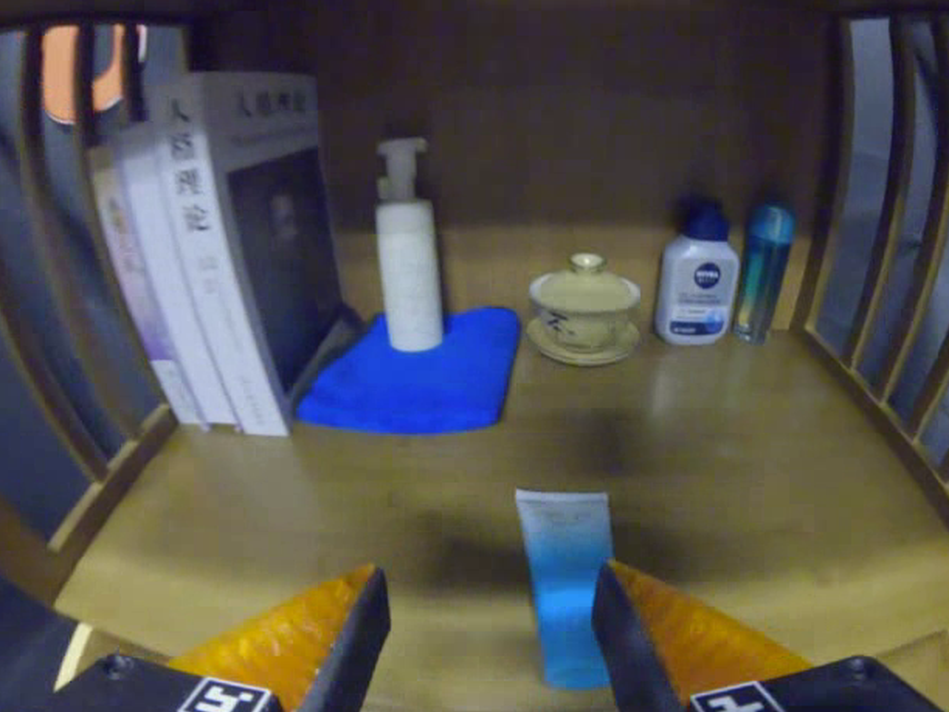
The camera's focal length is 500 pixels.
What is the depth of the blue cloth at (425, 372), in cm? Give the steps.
True span ~ 13.6 cm
Edges: (314, 381), (512, 366)
Span in the image = sqrt((512 - 314)**2 + (381 - 366)**2) = 199 px
Depth = focal length * true span / span in the image = 500 * 13.6 / 199 = 34.2 cm
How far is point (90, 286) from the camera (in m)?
0.228
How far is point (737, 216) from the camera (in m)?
0.360
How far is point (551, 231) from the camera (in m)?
0.376
